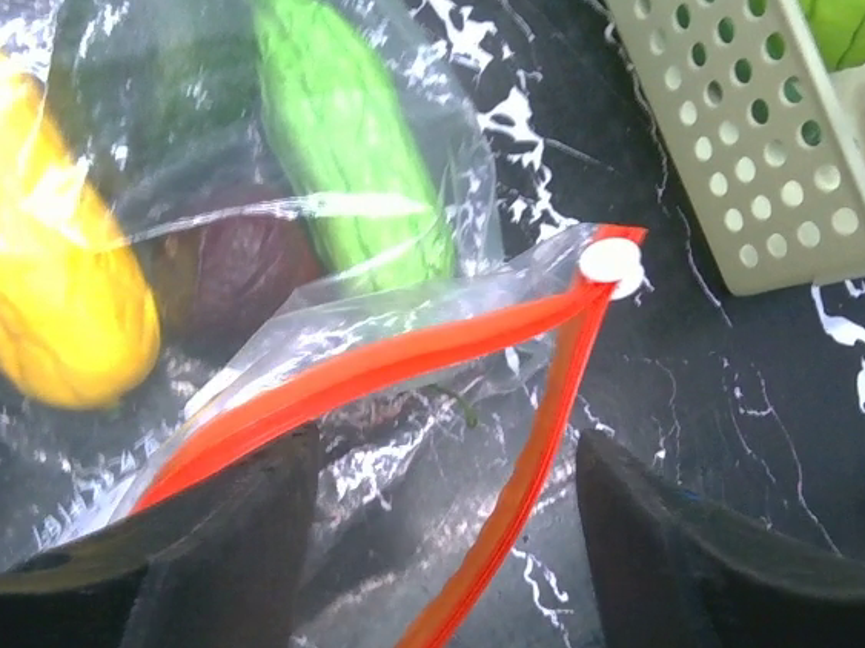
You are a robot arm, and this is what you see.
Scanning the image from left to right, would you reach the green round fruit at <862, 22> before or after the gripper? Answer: After.
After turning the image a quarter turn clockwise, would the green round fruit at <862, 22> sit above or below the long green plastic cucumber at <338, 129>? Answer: Below.
